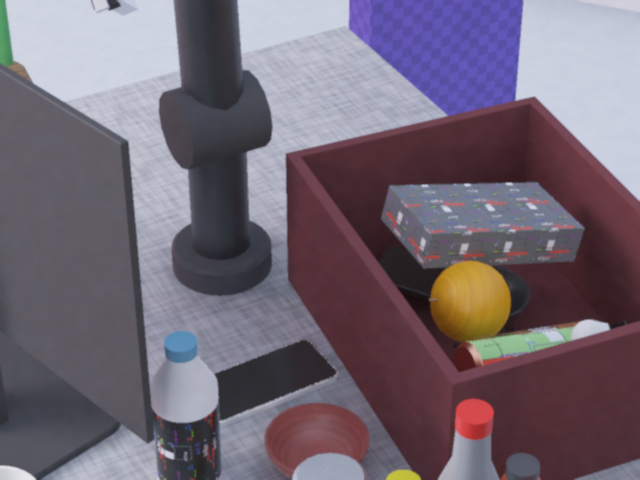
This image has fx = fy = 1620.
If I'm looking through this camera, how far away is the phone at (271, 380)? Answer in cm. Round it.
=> 168 centimetres
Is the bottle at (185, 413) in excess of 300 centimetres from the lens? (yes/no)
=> No
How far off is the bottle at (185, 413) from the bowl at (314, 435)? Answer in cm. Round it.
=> 18 centimetres
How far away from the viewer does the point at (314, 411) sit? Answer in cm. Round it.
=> 161 centimetres
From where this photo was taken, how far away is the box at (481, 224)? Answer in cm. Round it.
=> 161 centimetres
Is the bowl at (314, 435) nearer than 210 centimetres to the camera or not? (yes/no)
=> Yes
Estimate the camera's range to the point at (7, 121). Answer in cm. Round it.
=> 136 centimetres
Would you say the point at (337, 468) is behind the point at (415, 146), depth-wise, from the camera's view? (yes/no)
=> No
